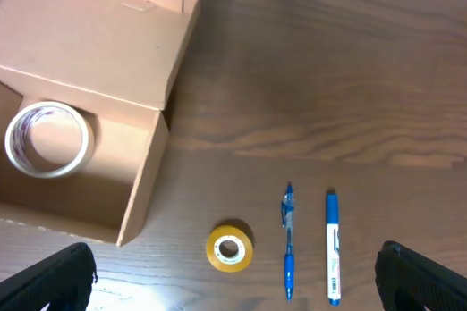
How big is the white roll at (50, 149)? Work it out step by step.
Physical size ~ 8.9 cm
Opposite edges: (39, 102), (57, 176)
Size in the image = sqrt((57 - 39)**2 + (176 - 102)**2) = 76 px
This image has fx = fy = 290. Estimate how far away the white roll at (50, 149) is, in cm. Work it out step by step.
Distance = focal length * physical size / size in the image = 290 * 8.9 / 76 = 34.0 cm
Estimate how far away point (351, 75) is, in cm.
42.1
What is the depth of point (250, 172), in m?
0.384
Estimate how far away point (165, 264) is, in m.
0.356
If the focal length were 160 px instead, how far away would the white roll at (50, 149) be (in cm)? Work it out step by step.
Distance = focal length * physical size / size in the image = 160 * 8.9 / 76 = 18.7 cm
